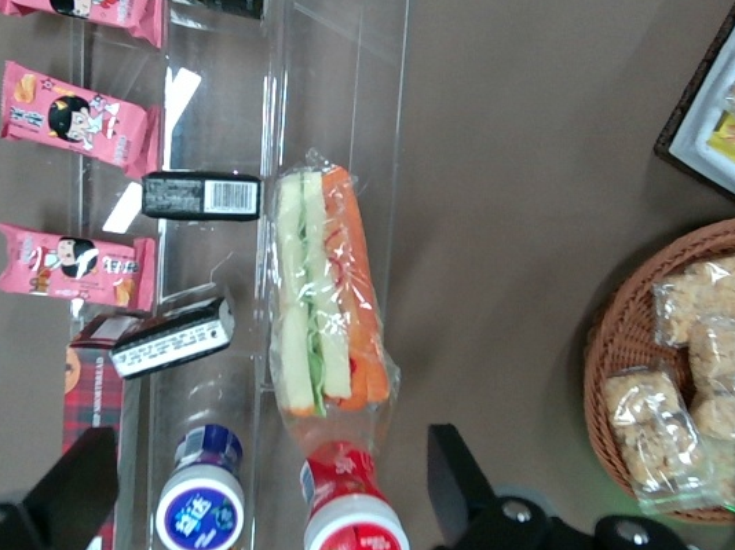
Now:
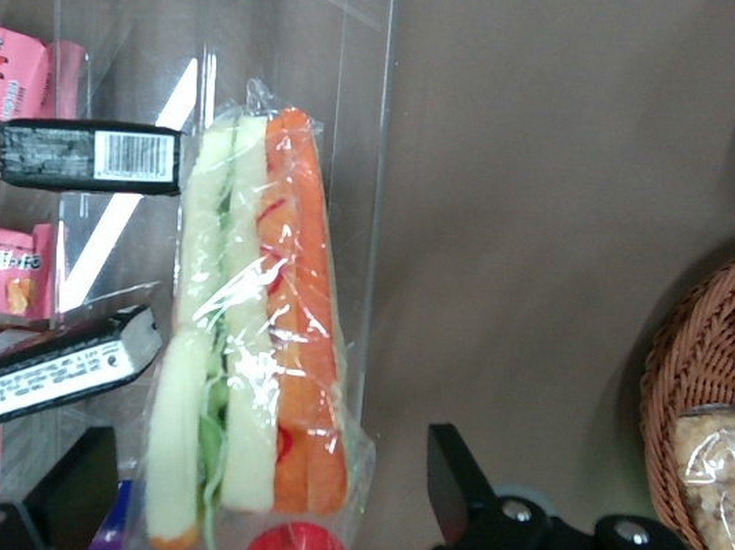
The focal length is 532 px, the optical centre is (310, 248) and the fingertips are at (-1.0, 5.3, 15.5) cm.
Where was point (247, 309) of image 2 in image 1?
[325, 294]
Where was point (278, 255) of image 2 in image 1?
[339, 262]
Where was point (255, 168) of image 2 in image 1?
[318, 208]
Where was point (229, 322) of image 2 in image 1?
[316, 302]
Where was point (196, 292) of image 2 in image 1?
[293, 285]
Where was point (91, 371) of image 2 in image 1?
[199, 341]
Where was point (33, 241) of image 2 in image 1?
[134, 252]
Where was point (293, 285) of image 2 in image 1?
[350, 280]
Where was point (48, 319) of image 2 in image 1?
[145, 309]
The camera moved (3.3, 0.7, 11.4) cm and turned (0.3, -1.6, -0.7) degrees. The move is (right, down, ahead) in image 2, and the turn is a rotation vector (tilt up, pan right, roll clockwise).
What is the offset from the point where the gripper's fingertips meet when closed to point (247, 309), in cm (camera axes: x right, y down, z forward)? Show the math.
Match in image 1: (325, 294)
Lens distortion: small
With the camera's turn undone = (325, 294) rotated by (-0.3, 1.6, 0.7) degrees = (339, 297)
Parallax in x = 339 - 247 = 92 px
Pixels from centre = 339 - 310 = 29 px
Depth = (focal length · move right - pixels from centre · move ahead) / parallax = (532 · 3.3 - 29 · 11.4) / 92 = (1755.6 - 330.6) / 92 = 1425 / 92 = 15.5 cm
Right of the camera = (x - centre x) · depth / focal length = (247 - 310) · 15.5 / 532 = -1.8 cm
Down from the camera = (y - centre y) · depth / focal length = (309 - 248) · 15.5 / 532 = 1.8 cm
From the fingertips = (right, down, depth) - fingertips = (-1.8, 1.8, 15.5) - (-1.0, 5.3, 15.5) = (-0.8, -3.5, 0.0) cm
Between the fingers? no
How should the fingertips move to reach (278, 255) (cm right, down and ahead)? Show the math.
Match in image 1: (339, 262)
Lens distortion: small
With the camera's turn undone = (339, 262) rotated by (-0.3, 1.6, 0.7) degrees = (354, 265)
Parallax in x = 354 - 278 = 76 px
Pixels from centre = 354 - 310 = 44 px
Depth = (focal length · move right - pixels from centre · move ahead) / parallax = (532 · 3.3 - 44 · 11.4) / 76 = (1755.6 - 501.6) / 76 = 1254 / 76 = 16.5 cm
Right of the camera = (x - centre x) · depth / focal length = (278 - 310) · 16.5 / 532 = -1.0 cm
Down from the camera = (y - centre y) · depth / focal length = (255 - 248) · 16.5 / 532 = 0.2 cm
From the fingertips = (right, down, depth) - fingertips = (-1.0, 0.2, 16.5) - (-1.0, 5.3, 15.5) = (0.0, -5.1, 1.0) cm
Between the fingers? no
